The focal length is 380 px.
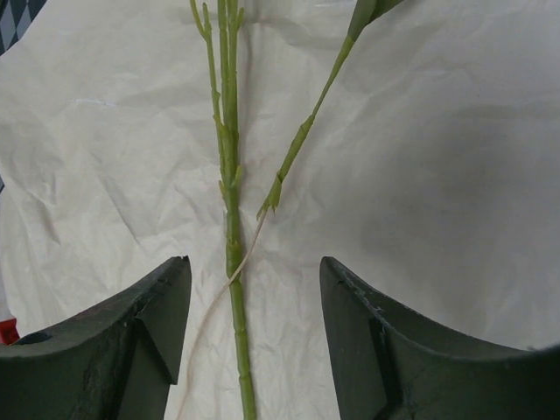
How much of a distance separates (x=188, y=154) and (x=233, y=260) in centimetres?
6.3

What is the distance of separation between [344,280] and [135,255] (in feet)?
0.501

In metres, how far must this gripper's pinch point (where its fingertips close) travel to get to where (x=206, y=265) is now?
0.067

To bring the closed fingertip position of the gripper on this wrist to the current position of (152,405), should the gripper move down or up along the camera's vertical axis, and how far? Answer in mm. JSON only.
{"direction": "down", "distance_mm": 31}

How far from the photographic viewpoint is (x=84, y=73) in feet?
0.786

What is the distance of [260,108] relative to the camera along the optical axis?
184mm

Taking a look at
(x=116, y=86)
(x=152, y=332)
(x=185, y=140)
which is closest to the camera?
(x=152, y=332)

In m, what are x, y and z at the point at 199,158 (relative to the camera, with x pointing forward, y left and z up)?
(0.204, 0.044, 0.028)

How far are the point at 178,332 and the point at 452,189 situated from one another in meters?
0.110

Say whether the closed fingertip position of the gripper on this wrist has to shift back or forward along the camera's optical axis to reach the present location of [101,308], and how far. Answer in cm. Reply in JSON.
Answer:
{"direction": "back", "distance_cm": 5.7}

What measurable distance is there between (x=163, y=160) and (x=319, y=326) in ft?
0.410

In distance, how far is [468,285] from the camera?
0.139 metres

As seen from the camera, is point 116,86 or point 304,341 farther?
point 116,86

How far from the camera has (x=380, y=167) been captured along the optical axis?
0.508 feet

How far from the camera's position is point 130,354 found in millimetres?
83

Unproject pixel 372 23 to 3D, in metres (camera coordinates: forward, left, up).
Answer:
(0.152, -0.037, 0.074)

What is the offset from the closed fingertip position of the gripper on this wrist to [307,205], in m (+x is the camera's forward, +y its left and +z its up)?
(0.028, -0.023, 0.024)

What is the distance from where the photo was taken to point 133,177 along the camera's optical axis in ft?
0.731

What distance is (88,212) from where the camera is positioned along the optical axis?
9.33 inches

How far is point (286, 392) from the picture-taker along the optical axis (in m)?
0.194

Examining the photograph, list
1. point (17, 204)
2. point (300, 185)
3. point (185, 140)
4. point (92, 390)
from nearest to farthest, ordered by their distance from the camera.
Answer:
1. point (92, 390)
2. point (300, 185)
3. point (185, 140)
4. point (17, 204)

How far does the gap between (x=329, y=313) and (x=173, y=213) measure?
0.375 ft

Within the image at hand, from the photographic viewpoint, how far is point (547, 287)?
12.5 cm

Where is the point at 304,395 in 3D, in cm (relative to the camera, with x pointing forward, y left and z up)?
(18.6, -1.2, -9.2)

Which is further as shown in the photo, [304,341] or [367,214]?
[304,341]

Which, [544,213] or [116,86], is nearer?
[544,213]

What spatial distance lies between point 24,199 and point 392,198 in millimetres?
241
